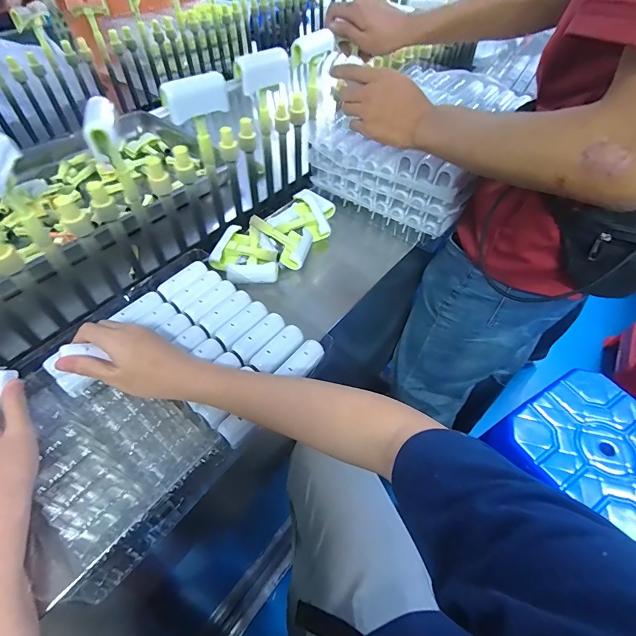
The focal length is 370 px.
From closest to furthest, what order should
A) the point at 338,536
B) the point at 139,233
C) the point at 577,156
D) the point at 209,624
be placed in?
the point at 577,156
the point at 338,536
the point at 139,233
the point at 209,624

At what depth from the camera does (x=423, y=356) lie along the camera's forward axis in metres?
0.809

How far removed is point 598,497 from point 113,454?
71.8 centimetres

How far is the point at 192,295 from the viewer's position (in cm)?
51.2

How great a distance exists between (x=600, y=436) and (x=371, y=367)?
503mm

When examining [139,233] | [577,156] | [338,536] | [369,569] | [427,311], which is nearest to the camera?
[577,156]

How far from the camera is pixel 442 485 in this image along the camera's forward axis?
0.244 m

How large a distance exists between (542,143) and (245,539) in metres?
1.095

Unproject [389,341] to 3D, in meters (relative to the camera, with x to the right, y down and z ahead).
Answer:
(0.178, 0.059, 0.919)

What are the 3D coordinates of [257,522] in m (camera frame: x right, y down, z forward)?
(-0.168, 0.572, 1.028)

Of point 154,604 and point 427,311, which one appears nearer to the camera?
point 154,604

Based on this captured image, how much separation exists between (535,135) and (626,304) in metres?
1.487

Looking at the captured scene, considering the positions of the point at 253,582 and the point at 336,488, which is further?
the point at 253,582

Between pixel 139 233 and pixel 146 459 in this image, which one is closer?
pixel 146 459

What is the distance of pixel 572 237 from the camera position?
0.470 meters

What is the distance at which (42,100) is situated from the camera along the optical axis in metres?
0.846

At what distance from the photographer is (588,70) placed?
379 mm

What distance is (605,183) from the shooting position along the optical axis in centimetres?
31.2

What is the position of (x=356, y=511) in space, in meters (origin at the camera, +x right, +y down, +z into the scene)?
(0.055, 0.271, 0.515)

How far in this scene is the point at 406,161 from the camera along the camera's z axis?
0.562 metres

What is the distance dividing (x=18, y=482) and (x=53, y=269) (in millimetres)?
354

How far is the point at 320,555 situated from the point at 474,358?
0.470m

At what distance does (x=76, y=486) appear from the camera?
0.349 meters
